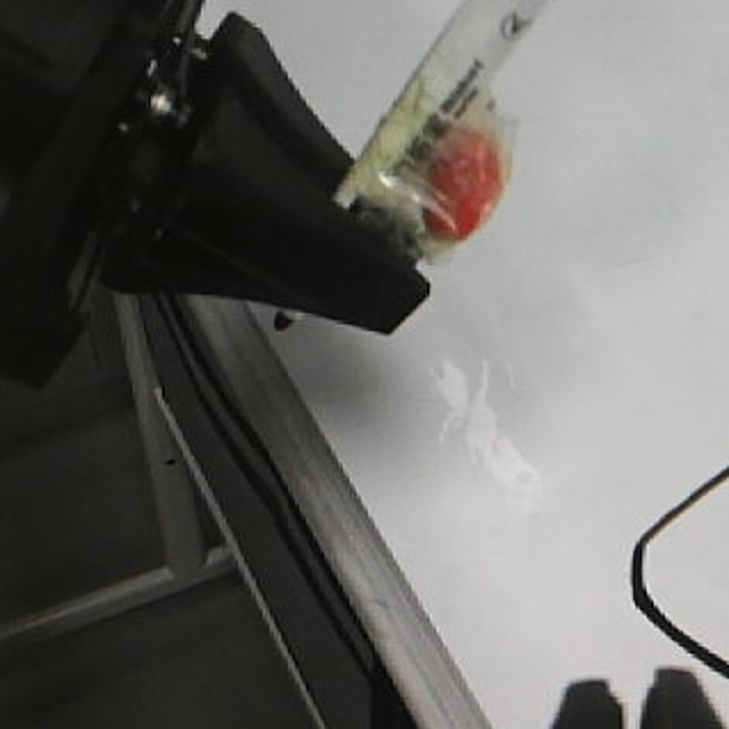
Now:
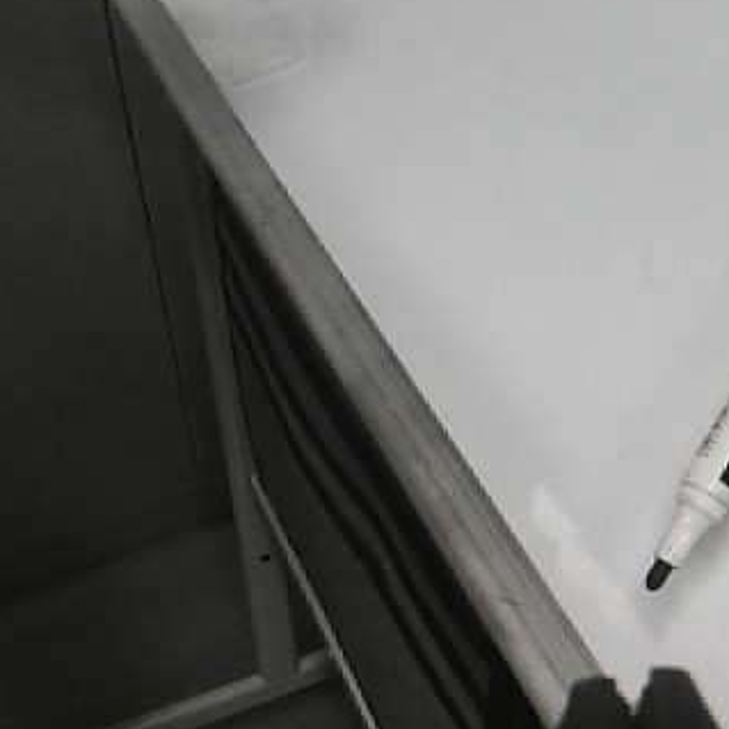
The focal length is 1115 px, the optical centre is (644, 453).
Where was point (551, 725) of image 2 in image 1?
[414, 709]
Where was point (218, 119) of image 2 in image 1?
hidden
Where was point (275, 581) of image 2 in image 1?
[181, 483]
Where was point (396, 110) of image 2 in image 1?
hidden
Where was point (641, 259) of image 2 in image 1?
[498, 310]
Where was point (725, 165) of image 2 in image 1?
[571, 232]
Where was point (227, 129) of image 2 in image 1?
hidden
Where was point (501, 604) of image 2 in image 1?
[375, 607]
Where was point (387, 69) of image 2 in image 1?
hidden
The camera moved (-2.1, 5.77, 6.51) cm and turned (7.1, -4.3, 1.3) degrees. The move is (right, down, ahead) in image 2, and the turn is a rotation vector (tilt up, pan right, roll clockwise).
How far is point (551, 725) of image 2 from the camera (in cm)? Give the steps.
Match in image 1: (414, 709)
Lens distortion: small
Without the rotation = (414, 709) rotated by (-7.1, 4.3, -1.3) degrees = (501, 860)
Shift in y = 860 - 725 = 135 px
Pixels from centre = 860 - 453 = 407 px
Depth = (focal length * move down - pixels from centre * move ahead) / shift = (1115 * 5.77 - 407 * 6.51) / 135 = (6433.55 - 2649.57) / 135 = 3783.98 / 135 = 28.0 cm
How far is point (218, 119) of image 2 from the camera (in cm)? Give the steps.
Match in image 1: hidden, so can't triangulate
Estimated depth ~ 46.0 cm
